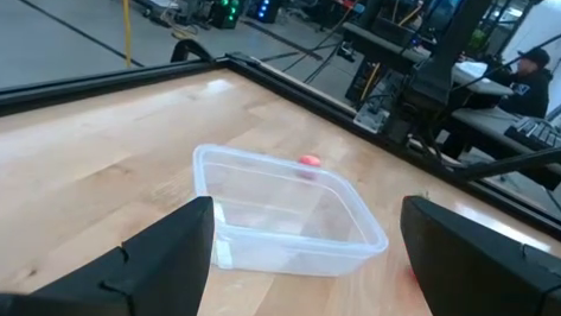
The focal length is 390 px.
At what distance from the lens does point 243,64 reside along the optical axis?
2.576ft

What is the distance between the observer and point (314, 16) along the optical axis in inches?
170.86

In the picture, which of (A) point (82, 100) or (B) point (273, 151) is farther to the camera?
(B) point (273, 151)

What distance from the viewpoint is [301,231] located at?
40.1 cm

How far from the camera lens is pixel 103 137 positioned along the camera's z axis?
0.406 metres

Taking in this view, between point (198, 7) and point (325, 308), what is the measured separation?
4045 millimetres

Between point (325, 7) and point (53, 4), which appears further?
point (325, 7)

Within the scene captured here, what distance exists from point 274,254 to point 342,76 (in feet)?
11.675

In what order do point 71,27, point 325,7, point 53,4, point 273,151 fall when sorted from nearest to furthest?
point 273,151 → point 71,27 → point 53,4 → point 325,7

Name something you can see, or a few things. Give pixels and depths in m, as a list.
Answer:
- tupperware (291, 217): 0.413 m

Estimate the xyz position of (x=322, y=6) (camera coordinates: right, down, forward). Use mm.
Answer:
(468, -1710, 4303)

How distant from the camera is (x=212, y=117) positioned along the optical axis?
1.813 feet

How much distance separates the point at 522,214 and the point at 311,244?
56.1cm

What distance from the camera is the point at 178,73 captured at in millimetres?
640

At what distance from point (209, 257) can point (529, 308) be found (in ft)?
0.230

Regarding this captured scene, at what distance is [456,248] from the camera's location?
0.080m

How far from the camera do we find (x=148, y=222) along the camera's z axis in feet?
1.068

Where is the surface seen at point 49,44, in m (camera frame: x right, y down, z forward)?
(-1.501, -0.734, 2.435)
